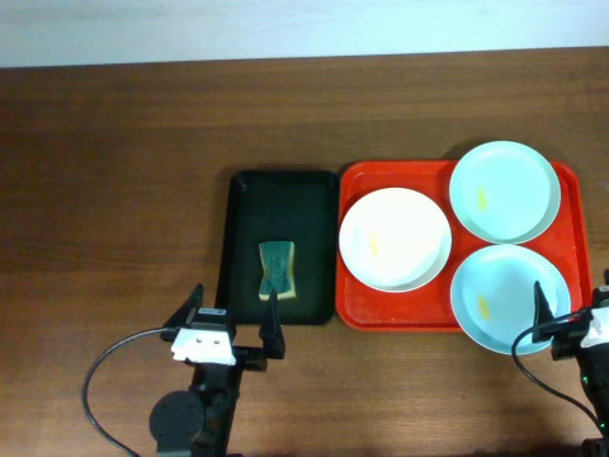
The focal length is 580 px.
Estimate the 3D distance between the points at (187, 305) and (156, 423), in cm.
17.6
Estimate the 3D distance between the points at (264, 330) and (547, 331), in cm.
35.1
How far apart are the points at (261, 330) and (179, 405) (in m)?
0.135
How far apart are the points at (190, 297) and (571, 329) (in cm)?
48.2
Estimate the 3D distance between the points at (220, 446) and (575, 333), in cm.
44.1
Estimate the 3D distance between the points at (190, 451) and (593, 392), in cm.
46.0
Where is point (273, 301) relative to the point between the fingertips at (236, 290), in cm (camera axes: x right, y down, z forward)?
5.2, 1.3, -1.8
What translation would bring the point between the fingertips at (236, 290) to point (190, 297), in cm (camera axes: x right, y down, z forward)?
-5.3, 0.8, -2.0
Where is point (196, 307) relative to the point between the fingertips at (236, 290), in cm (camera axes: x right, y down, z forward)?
-5.3, 2.3, -0.2
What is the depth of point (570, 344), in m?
0.719
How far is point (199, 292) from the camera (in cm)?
76.3
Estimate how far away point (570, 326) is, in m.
0.718
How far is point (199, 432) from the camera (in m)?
0.589
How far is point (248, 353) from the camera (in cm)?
69.5
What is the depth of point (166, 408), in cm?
59.7
